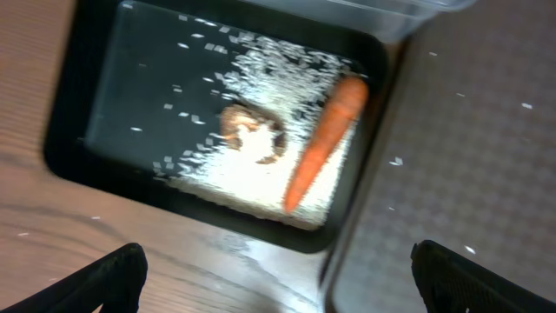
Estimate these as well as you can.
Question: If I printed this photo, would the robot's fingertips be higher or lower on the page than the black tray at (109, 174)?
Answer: lower

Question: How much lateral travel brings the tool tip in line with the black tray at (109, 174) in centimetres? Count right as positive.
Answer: -17.0

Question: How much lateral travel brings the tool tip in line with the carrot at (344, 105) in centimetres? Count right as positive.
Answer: 5.4

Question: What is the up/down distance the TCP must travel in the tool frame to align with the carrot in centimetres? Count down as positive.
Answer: -0.7

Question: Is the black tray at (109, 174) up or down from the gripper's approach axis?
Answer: down

